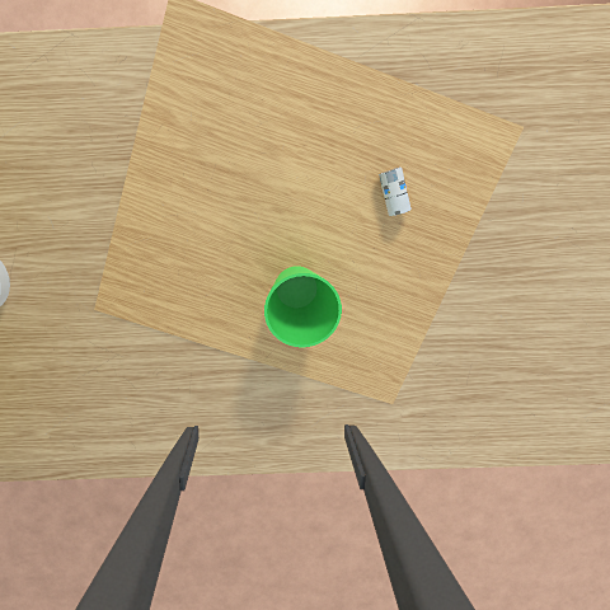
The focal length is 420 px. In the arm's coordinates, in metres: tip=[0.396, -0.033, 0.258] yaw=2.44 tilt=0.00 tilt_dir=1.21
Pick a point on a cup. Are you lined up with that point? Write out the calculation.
Cup: at (301, 308)
Going straight down, the gripper lands at: (269, 292)
Gap right in the picture ≈ 0.040 m
Gap up in the picture ≈ -0.045 m
Picture right, in the arm's axes = (cos(yaw), sin(yaw)) = (cos(2.44), sin(2.44)) = (-0.764, 0.645)
Picture up, in the arm's axes = (-sin(yaw), cos(yaw)) = (-0.645, -0.764)
Move = gap right * picture right + gap up * picture up = 0.040 * (-0.764, 0.645) + (-0.045) * (-0.645, -0.764) = (-0.002, 0.060) m
New position = tip + move = (0.396, -0.033) + (-0.002, 0.060) = (0.394, 0.027) m
Length of the move = sqrt((-0.002)^2 + 0.060^2) = 0.060 m
Lined up (within 0.02 m)? 0.060 >= 0.02, so no
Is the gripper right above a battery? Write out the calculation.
Battery: at (394, 191)
Going straight down, the gripper lands at: (269, 292)
Gap right in the picture ≈ 0.144 m
Gap up in the picture ≈ 0.098 m
Picture right, in the arm's axes = (cos(yaw), sin(yaw)) = (cos(2.44), sin(2.44)) = (-0.764, 0.645)
Picture up, in the arm's axes = (-sin(yaw), cos(yaw)) = (-0.645, -0.764)
Move = gap right * picture right + gap up * picture up = 0.144 * (-0.764, 0.645) + 0.098 * (-0.645, -0.764) = (-0.173, 0.018) m
New position = tip + move = (0.396, -0.033) + (-0.173, 0.018) = (0.223, -0.015) m
Length of the move = sqrt((-0.173)^2 + 0.018^2) = 0.174 m
Lined up (within 0.02 m)? 0.174 >= 0.02, so no
